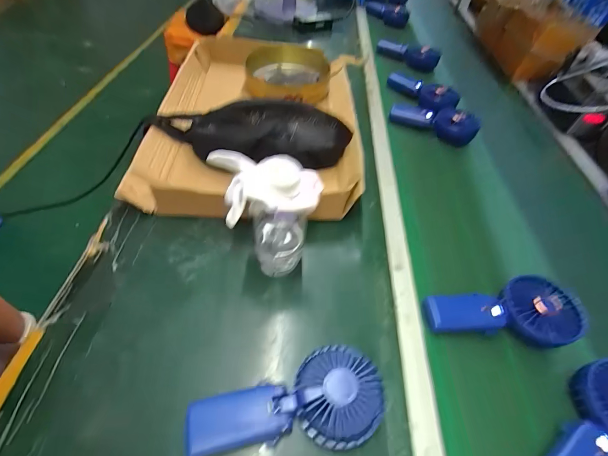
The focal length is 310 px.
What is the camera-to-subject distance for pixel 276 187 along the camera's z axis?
1.027ft

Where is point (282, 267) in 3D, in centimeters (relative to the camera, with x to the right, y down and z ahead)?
(-2.8, 5.1, 40.5)

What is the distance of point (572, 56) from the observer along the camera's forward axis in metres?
0.725

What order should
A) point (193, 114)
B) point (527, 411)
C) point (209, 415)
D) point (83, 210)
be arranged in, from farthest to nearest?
1. point (83, 210)
2. point (193, 114)
3. point (527, 411)
4. point (209, 415)

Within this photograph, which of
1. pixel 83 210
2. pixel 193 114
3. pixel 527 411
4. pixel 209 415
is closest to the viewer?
pixel 209 415

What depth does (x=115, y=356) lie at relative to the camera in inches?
12.79

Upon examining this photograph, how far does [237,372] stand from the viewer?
0.323m

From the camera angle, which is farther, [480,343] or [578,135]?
[578,135]

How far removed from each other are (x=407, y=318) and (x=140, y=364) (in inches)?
12.18

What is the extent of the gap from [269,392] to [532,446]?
29.0cm

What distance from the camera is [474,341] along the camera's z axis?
0.376 metres

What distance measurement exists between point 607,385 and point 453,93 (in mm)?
585

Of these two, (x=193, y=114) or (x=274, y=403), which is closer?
(x=274, y=403)

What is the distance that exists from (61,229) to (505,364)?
1.477 m

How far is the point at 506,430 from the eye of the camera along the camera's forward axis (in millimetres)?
346

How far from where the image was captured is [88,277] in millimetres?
391

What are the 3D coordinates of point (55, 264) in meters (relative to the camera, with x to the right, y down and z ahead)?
(-1.004, 0.146, 1.257)

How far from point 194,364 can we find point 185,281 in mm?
109

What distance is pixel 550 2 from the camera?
0.948 m

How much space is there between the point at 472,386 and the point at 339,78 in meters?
0.706

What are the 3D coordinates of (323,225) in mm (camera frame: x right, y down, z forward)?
(29, -4, 479)

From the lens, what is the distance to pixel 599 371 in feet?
1.105

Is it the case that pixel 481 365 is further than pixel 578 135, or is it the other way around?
pixel 578 135
